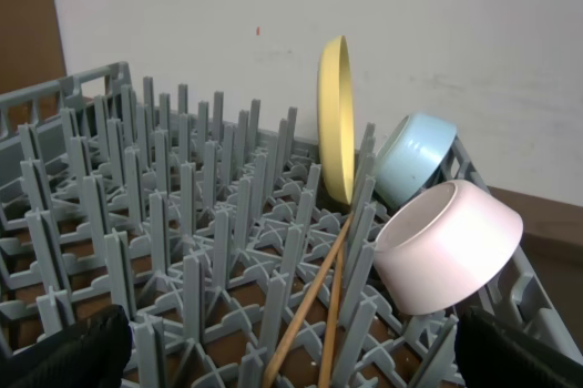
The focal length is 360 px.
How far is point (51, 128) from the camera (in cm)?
40.9
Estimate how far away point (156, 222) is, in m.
0.279
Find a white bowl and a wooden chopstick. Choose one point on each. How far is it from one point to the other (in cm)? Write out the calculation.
White bowl: at (447, 242), depth ≈ 24.1 cm
Wooden chopstick: at (328, 345), depth ≈ 25.7 cm
Gap in the image plane ≈ 10.9 cm
Depth gap = 25.7 − 24.1 = 1.6 cm
Straight-line distance = √(gap in the image plane² + depth gap²) = √(10.9² + 1.6²) = 11.0 cm
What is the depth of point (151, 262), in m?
0.322
